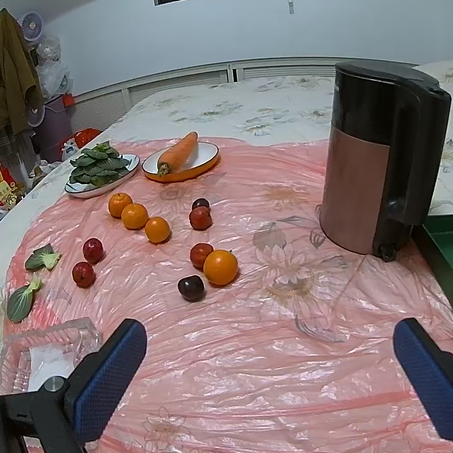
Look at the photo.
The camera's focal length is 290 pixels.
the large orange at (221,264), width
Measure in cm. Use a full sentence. To fit around the large orange at (221,264), the fingers should spread 3.9 centimeters.
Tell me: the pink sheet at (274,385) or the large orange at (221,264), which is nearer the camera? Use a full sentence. Between the pink sheet and the large orange at (221,264), the one more in the foreground is the pink sheet.
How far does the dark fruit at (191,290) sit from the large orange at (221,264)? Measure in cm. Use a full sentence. In the real scene, the large orange at (221,264) and the dark fruit at (191,290) are separated by 4.4 centimeters, point to point.
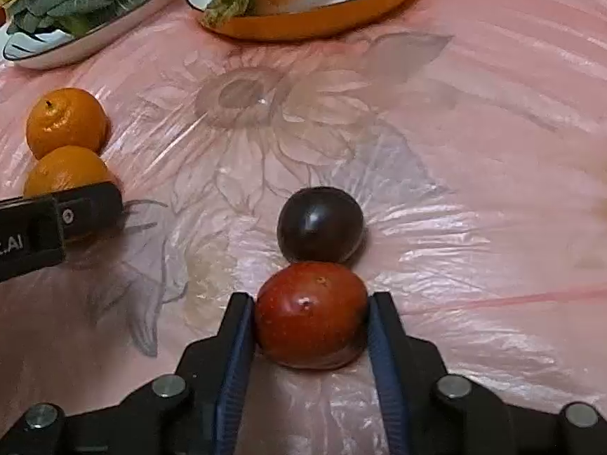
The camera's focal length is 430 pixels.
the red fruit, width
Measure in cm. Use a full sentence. To fit around the red fruit, the fingers should spread 2.9 centimeters.
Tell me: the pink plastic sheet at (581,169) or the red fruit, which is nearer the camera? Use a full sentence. Between the pink plastic sheet and the red fruit, the one more in the foreground is the red fruit.
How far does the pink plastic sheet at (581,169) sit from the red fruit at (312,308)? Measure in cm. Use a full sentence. In the real scene, the red fruit at (312,308) and the pink plastic sheet at (581,169) are separated by 11.7 centimeters, point to point.
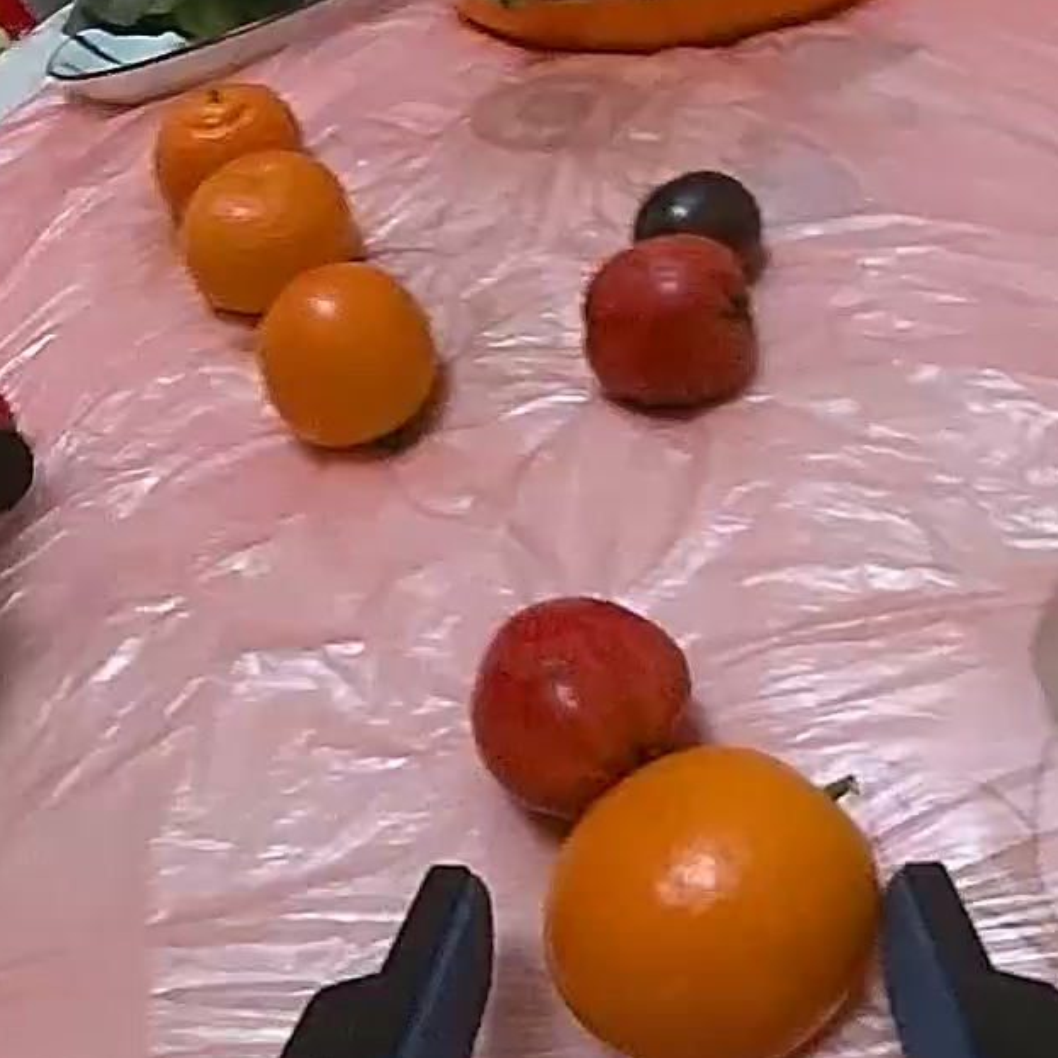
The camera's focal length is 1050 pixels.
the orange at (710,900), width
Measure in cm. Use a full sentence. To fit around the orange at (710,900), the fingers should spread 3.7 centimeters.
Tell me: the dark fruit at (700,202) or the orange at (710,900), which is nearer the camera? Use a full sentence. Between the dark fruit at (700,202) and the orange at (710,900), the one more in the foreground is the orange.
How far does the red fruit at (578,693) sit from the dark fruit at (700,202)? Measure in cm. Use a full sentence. In the real scene, the dark fruit at (700,202) and the red fruit at (578,693) are separated by 11.8 centimeters, point to point.
